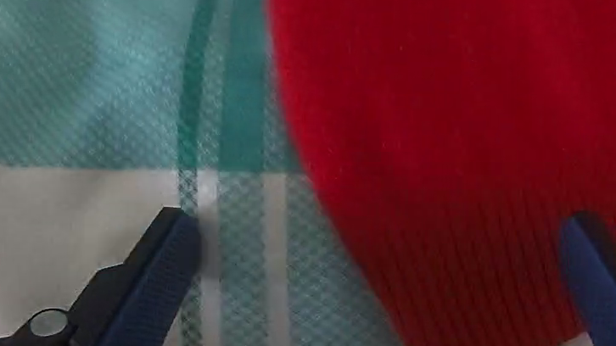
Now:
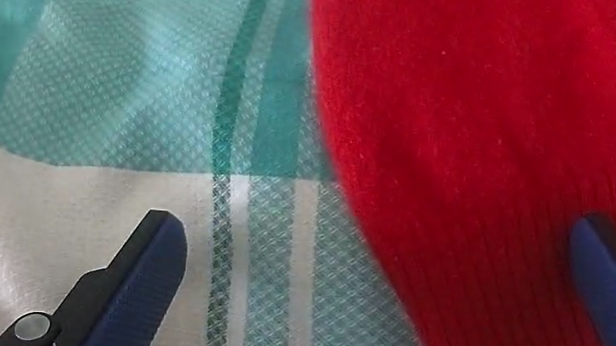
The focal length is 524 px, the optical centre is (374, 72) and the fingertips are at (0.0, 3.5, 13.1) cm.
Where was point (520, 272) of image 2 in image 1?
[478, 253]
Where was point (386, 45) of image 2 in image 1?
[346, 39]
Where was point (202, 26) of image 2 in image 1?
[155, 16]
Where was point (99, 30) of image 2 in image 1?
[46, 19]
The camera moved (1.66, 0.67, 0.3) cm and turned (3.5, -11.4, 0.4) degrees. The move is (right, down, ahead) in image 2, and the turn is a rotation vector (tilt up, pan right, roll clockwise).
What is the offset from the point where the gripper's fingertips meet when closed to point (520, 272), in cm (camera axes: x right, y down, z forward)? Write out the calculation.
Same point in image 1: (478, 253)
Lens distortion: significant, but it mostly cancels in the depth
Without the rotation = (478, 253) rotated by (-3.5, 11.4, -0.4) degrees = (598, 302)
Disparity in x = 598 − 520 = 78 px
Pixels from centre = 598 − 374 = 224 px
Depth = (focal length × move right − pixels from centre × move ahead) / disparity = (524 × 1.66 − 224 × 0.3) / 78 = (869.84 − 67.2) / 78 = 802.64 / 78 = 10.3 cm
Right of the camera ≈ 3.1 cm
Down from the camera ≈ 4.3 cm
From the fingertips = (right, down, depth) − fingertips = (3.1, 4.3, 10.3) − (0.0, 3.5, 13.1) = (3.1, 0.8, -2.8) cm
If I closed now, would that point be between the fingertips? maybe
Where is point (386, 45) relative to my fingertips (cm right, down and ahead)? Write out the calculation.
Same point in image 1: (346, 39)
Lens distortion: small
Without the rotation = (346, 39) rotated by (-3.5, 11.4, -0.4) degrees = (451, 71)
Disparity in x = 451 − 386 = 65 px
Pixels from centre = 451 − 374 = 77 px
Depth = (focal length × move right − pixels from centre × move ahead) / disparity = (524 × 1.66 − 77 × 0.3) / 65 = (869.84 − 23.1) / 65 = 846.74 / 65 = 13.0 cm
Right of the camera = (x − centre x) × depth / focal length = (386 − 374) × 13.0 / 524 = 0.3 cm
Down from the camera = (y − centre y) × depth / focal length = (45 − 72) × 13.0 / 524 = -0.7 cm
From the fingertips = (right, down, depth) − fingertips = (0.3, -0.7, 13.0) − (0.0, 3.5, 13.1) = (0.3, -4.2, -0.1) cm
If I closed now, would that point be between the fingertips? no
